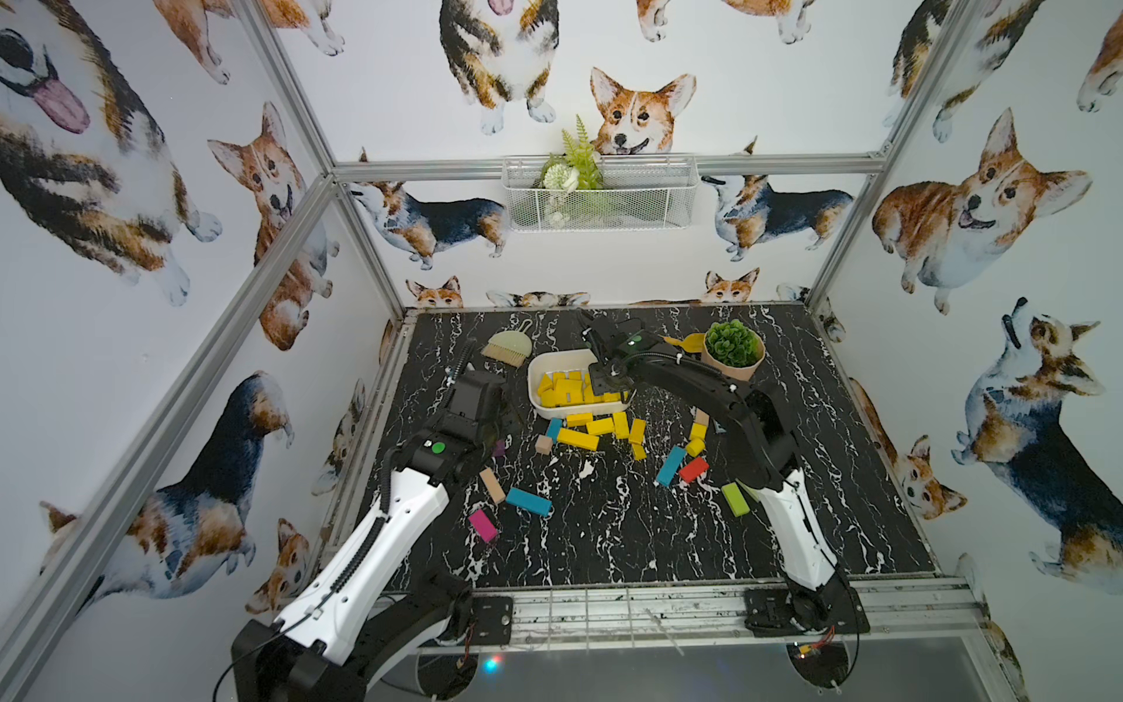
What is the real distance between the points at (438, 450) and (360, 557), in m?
0.13
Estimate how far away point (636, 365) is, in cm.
71.2
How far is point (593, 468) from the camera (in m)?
0.94
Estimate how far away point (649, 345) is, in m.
0.72
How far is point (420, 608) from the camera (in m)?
0.59
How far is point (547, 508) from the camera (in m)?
0.87
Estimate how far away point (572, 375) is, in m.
1.08
